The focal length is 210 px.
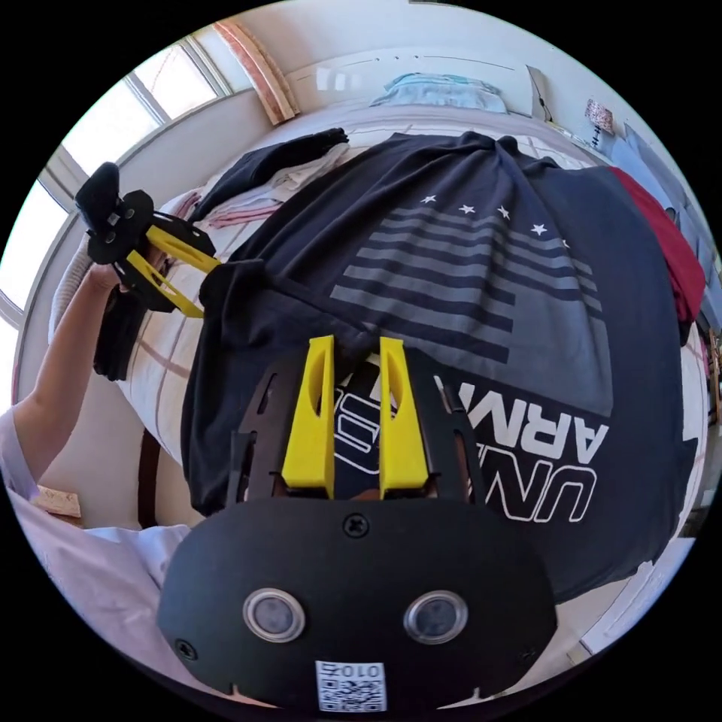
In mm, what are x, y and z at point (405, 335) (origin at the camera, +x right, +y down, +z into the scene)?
(36, -25, 163)

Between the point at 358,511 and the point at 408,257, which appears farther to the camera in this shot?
the point at 408,257

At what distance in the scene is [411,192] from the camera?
22.1 centimetres

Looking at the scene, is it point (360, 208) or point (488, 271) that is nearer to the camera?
point (488, 271)

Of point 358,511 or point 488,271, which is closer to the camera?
point 358,511

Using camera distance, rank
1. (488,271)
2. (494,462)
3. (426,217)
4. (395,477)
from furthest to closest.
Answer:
(426,217) → (488,271) → (494,462) → (395,477)

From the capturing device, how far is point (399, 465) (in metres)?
0.063

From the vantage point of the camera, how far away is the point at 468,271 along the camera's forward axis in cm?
16.4

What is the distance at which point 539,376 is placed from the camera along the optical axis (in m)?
0.128

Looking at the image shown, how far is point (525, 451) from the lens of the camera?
11.7 cm

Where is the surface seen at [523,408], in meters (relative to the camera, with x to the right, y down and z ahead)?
(0.120, 0.030, 0.126)

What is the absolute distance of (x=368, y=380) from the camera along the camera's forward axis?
16.1cm

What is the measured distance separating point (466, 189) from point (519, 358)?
250 millimetres

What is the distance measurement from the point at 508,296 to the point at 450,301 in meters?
0.055

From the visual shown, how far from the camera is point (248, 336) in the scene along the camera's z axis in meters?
0.194

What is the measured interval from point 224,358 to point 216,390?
3.6cm

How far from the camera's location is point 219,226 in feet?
1.135

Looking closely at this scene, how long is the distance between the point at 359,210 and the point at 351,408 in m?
0.228

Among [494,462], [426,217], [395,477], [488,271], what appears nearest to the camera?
[395,477]

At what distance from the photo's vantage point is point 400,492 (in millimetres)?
60

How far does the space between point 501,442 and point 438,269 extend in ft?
0.508

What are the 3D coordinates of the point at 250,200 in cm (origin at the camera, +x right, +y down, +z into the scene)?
(-19.1, -29.0, 26.8)

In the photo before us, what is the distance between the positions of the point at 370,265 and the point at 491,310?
120mm
